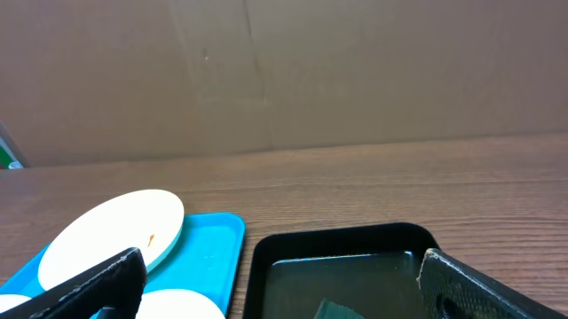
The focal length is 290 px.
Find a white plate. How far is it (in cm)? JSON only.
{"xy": [137, 221], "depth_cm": 43.9}
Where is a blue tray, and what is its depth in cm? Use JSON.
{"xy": [198, 266], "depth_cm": 35.8}
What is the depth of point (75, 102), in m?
0.70
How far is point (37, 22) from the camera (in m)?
0.61
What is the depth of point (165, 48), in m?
0.59
